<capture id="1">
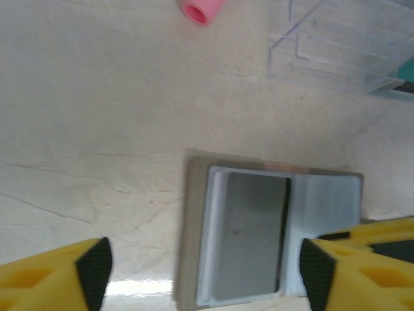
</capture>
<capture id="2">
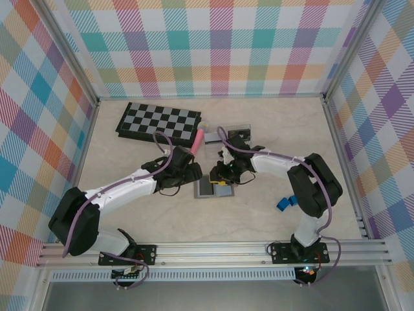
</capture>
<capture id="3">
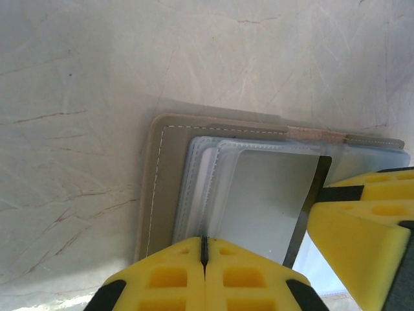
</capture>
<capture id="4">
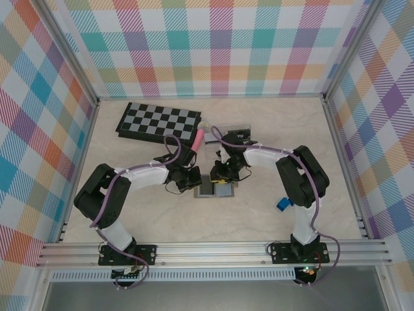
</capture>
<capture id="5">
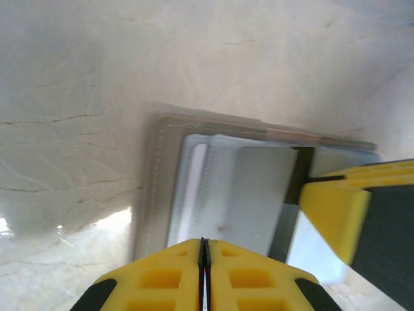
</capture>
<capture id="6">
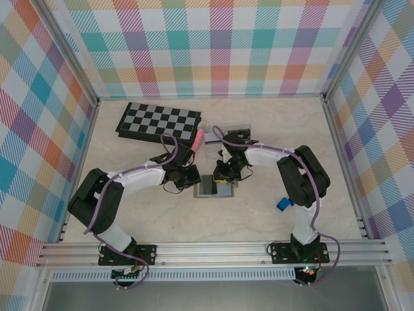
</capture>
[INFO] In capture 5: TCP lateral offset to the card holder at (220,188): Right: 0.7 cm.
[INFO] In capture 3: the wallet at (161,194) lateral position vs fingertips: Left: 1.5 cm.
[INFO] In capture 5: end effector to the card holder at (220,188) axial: 3.5 cm.
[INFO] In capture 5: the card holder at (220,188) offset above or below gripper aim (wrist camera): Up: 0.5 cm.
